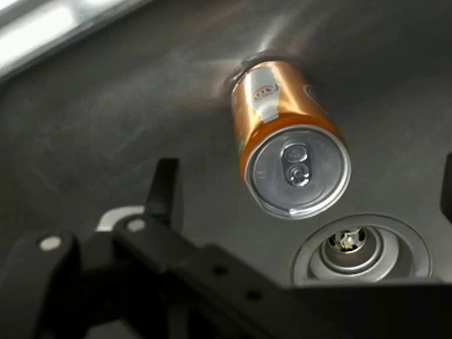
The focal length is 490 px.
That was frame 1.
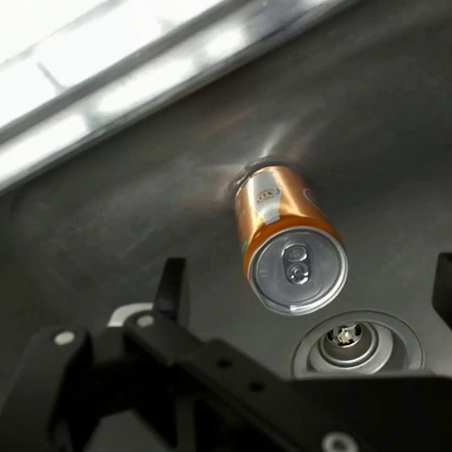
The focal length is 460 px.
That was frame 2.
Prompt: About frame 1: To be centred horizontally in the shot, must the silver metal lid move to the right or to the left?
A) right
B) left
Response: B

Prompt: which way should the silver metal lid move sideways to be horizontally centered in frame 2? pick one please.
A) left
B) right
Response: A

